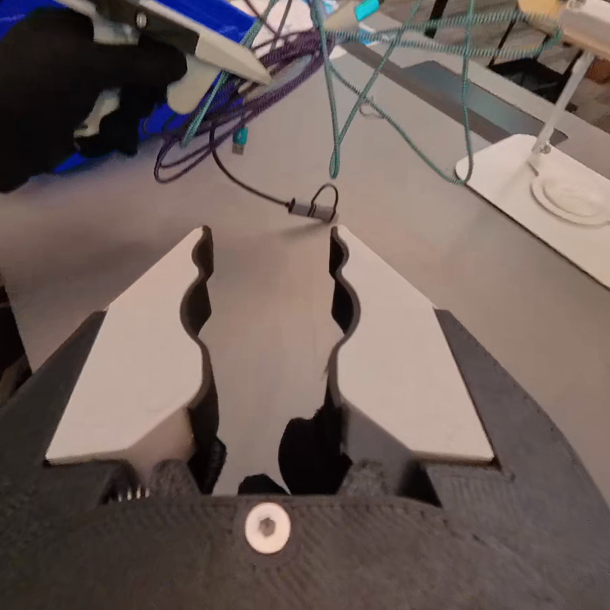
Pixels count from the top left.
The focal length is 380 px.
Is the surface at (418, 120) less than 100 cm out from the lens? yes
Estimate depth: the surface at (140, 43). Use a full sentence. In camera coordinates, the surface at (140, 43) has a depth of 22.6 cm.
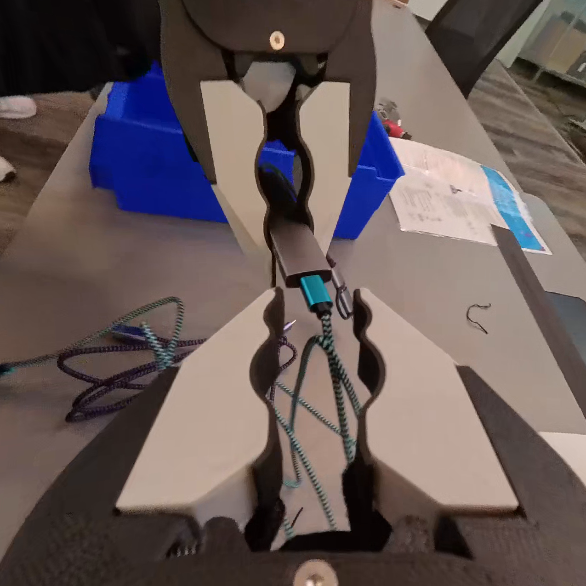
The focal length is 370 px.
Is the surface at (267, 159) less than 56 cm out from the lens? yes
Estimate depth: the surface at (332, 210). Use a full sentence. In camera coordinates, the surface at (332, 210) has a depth of 19.6 cm.
